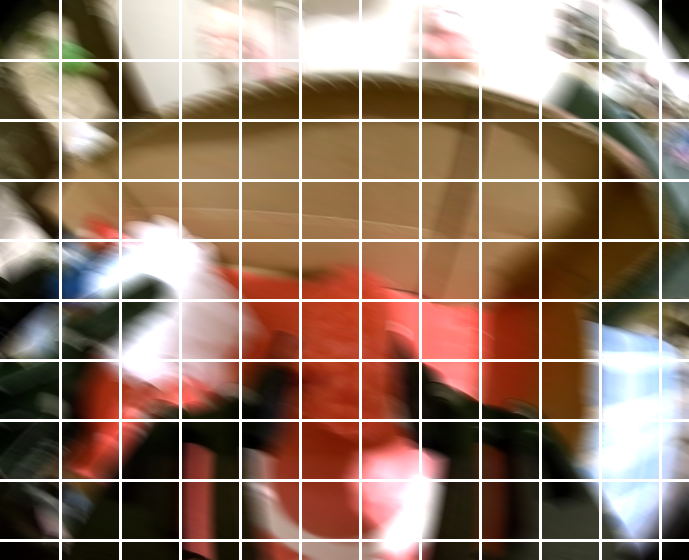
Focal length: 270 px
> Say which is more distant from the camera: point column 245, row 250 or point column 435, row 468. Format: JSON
{"result": "point column 245, row 250"}
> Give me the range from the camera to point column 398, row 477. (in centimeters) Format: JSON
{"result_cm": 12.3}
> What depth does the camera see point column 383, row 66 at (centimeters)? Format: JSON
{"result_cm": 67.9}
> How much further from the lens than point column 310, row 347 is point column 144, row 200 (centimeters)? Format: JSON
{"result_cm": 4.9}
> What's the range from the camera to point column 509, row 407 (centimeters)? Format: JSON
{"result_cm": 11.9}
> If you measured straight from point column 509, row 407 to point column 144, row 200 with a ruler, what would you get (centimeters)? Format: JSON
{"result_cm": 26.8}
